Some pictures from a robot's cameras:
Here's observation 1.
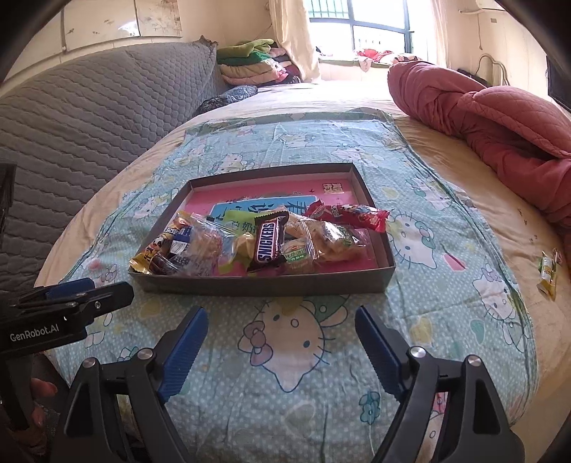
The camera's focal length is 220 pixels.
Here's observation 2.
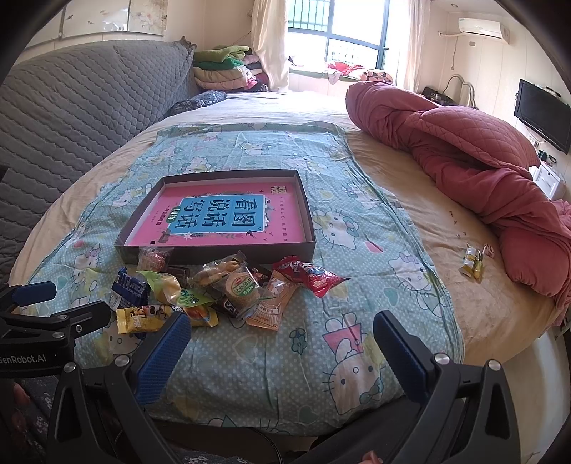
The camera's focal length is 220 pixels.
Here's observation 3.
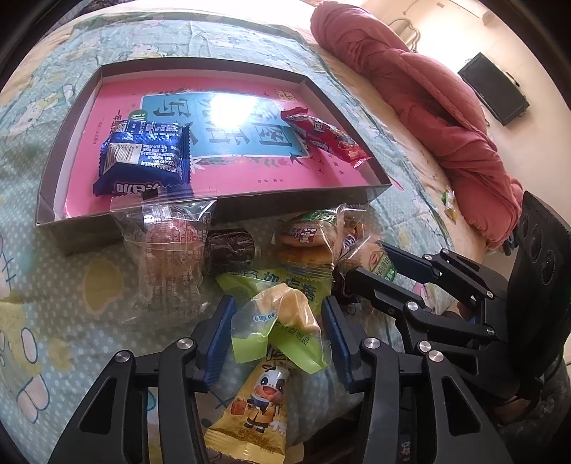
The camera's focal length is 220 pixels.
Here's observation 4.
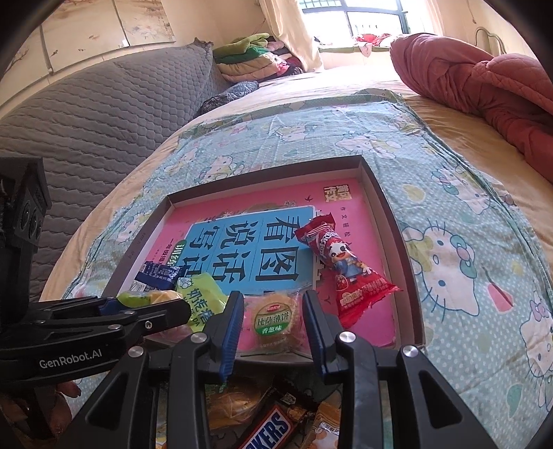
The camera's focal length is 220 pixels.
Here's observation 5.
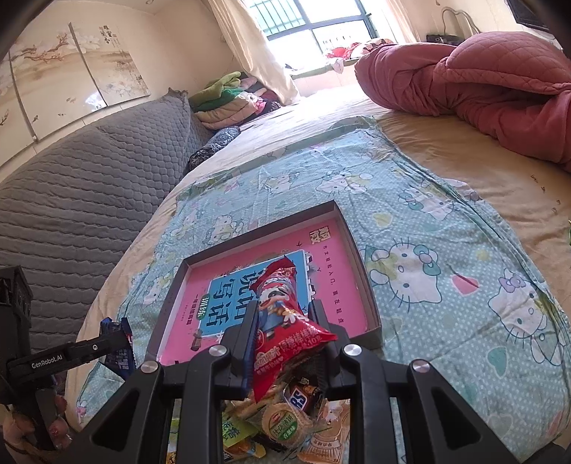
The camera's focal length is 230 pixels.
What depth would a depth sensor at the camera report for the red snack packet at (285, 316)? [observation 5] Approx. 8.9 cm
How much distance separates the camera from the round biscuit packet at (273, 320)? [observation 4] Approx. 12.5 cm
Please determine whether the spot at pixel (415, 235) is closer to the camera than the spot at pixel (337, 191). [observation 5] Yes
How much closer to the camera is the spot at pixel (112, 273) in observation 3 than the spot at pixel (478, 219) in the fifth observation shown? 12.8 cm
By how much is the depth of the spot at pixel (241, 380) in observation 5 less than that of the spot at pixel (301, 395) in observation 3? 5.6 cm
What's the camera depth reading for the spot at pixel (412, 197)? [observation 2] Approx. 46.8 cm
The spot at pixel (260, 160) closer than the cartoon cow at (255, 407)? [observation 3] No
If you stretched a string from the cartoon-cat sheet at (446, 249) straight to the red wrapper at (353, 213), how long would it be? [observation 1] Approx. 14.7 cm
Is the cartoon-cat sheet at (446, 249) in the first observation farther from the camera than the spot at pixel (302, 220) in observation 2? No
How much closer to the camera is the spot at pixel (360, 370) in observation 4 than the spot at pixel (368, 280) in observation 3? 7.5 cm
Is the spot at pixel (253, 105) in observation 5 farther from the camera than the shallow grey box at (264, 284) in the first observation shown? Yes
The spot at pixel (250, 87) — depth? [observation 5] Approx. 195.4 cm
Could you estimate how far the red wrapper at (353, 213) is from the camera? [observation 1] Approx. 22.9 cm
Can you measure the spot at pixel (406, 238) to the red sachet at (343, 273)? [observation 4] Approx. 10.2 cm
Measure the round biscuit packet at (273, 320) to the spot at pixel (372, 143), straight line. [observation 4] Approx. 33.0 cm
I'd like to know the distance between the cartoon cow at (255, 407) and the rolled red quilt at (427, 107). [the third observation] Approx. 83.0 cm
